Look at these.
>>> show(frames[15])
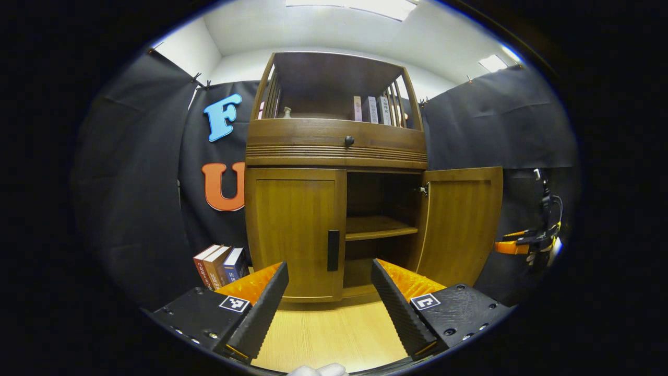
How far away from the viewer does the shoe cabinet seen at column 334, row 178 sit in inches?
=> ~16.8 in
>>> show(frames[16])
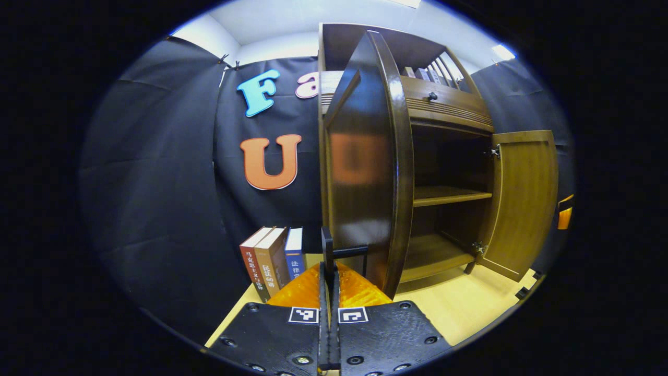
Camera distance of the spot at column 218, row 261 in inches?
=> ~22.6 in
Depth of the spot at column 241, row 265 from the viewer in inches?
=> ~28.3 in
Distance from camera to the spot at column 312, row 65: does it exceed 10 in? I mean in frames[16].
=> Yes
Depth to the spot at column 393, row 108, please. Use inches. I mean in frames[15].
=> ~25.2 in
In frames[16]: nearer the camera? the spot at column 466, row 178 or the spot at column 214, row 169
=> The spot at column 466, row 178
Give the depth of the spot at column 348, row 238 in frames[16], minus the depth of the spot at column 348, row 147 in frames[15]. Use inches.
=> -8.2 in
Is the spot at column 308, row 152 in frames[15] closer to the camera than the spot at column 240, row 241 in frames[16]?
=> Yes
